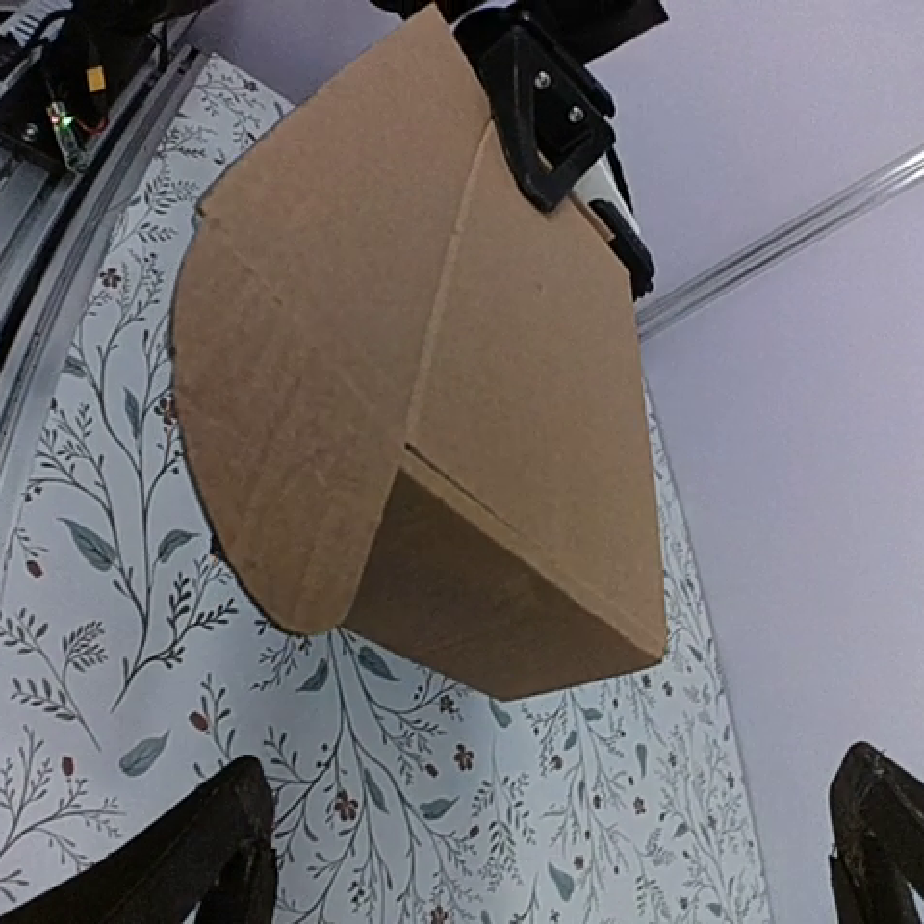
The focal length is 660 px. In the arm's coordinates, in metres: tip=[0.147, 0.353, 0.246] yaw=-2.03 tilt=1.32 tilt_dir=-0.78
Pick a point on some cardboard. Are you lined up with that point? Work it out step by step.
Cardboard: pixel (410, 384)
Spot straight below the gripper: (121, 832)
Error right in the image ~ -0.039 m, ignoring height (the point only appears right of the landing spot because of the viewpoint)
Error up in the image ~ 0.059 m
Image right, in the arm's axes = (cos(yaw), sin(yaw)) = (cos(-2.03), sin(-2.03)) = (-0.443, -0.896)
Image up, in the arm's axes = (-sin(yaw), cos(yaw)) = (0.896, -0.443)
Move = error right * image right + error up * image up = -0.039 * (-0.443, -0.896) + 0.059 * (0.896, -0.443) = (0.070, 0.009) m
Goal = tip + move = (0.147, 0.353) + (0.070, 0.009) = (0.217, 0.362) m
Distance to move = sqrt(0.070**2 + 0.009**2) = 0.071 m
Lined up (within 0.02 m)? 0.071 >= 0.02, so no
